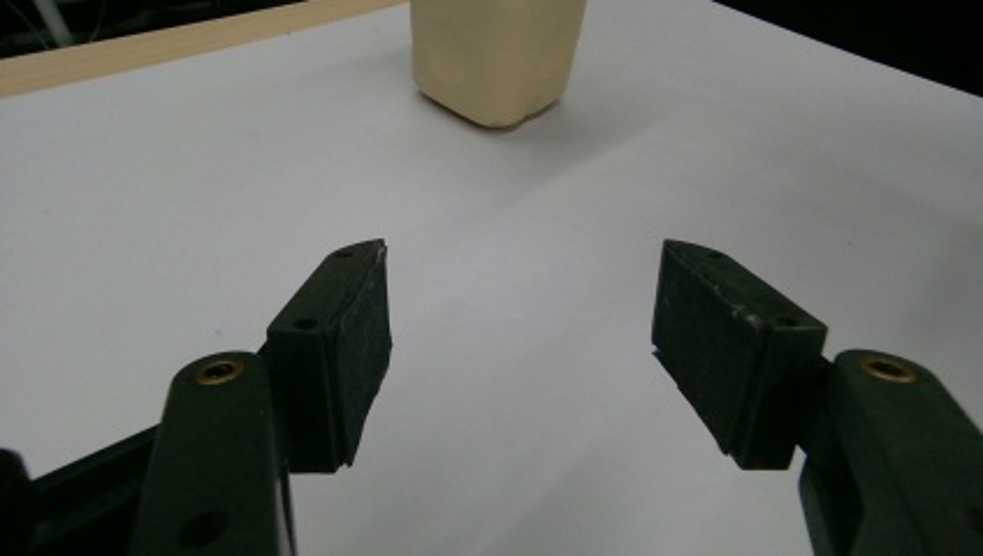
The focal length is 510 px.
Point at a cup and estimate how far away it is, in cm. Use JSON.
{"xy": [499, 59], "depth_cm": 27.0}
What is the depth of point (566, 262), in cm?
24.0
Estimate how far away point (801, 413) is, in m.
0.079
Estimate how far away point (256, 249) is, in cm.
22.7
